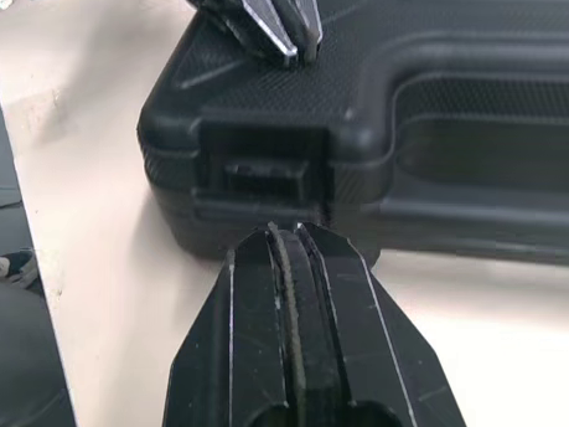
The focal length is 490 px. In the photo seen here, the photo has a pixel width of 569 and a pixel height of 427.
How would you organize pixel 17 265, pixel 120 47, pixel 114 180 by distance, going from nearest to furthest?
pixel 114 180
pixel 120 47
pixel 17 265

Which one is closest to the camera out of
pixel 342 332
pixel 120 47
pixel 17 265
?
pixel 342 332

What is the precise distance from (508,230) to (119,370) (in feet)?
0.390

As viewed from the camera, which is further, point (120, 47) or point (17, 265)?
point (17, 265)

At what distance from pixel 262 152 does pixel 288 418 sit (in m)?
0.087

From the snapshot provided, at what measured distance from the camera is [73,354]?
14.7 centimetres

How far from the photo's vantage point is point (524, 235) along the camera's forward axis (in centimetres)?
14.1

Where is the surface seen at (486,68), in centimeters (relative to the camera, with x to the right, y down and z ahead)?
(6.1, -4.4, 14.9)

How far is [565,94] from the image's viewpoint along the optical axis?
0.150 meters

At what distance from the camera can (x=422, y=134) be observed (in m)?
0.159

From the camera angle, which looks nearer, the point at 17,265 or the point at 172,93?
the point at 172,93

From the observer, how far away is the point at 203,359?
0.061 metres

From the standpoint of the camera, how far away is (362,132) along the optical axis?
0.417 feet

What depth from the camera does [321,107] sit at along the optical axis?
129mm

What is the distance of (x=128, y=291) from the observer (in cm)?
16.0

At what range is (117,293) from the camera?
0.160 metres

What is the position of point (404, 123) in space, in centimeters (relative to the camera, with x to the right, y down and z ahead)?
(3.9, -2.9, 16.0)

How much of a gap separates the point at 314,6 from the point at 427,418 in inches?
4.56

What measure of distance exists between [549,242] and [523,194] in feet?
0.049

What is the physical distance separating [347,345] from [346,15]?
0.124 m

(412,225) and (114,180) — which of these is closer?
(412,225)

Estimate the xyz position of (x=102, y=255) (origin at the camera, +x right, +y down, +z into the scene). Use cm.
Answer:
(-6.5, 1.5, 17.1)
